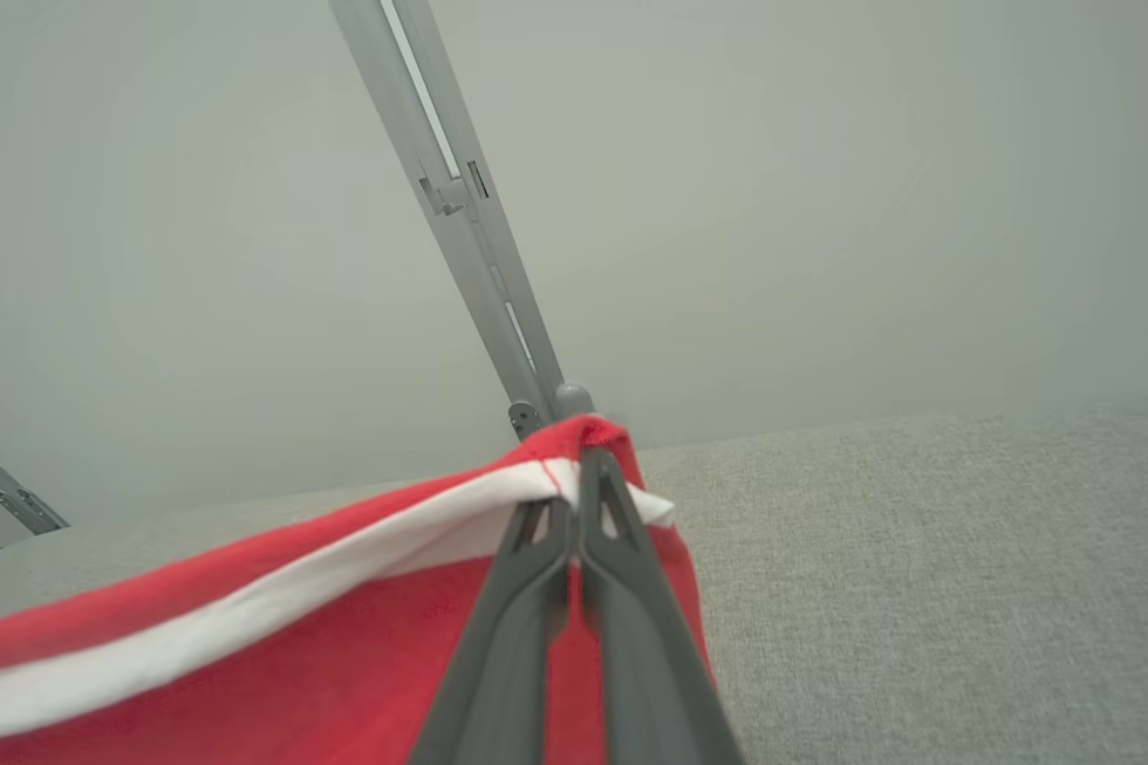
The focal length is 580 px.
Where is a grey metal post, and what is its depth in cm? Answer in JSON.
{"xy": [459, 223], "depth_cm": 49.3}
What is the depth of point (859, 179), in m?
0.44
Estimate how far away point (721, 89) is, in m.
0.42
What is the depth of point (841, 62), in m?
0.40
